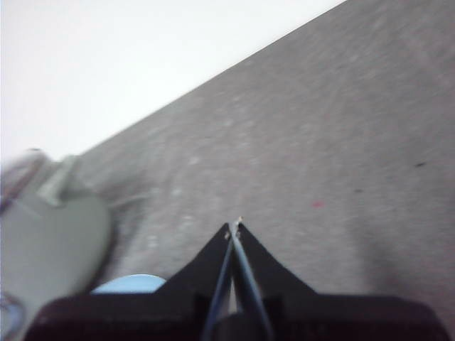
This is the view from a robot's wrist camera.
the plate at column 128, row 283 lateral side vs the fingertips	Left.
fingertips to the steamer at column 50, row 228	281mm.
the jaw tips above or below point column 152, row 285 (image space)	Above.
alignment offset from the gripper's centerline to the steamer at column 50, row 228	Left: 190mm, down: 107mm.
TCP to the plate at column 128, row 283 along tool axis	140mm.
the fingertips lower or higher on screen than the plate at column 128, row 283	Higher.
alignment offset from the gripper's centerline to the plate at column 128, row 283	Left: 103mm, down: 148mm.
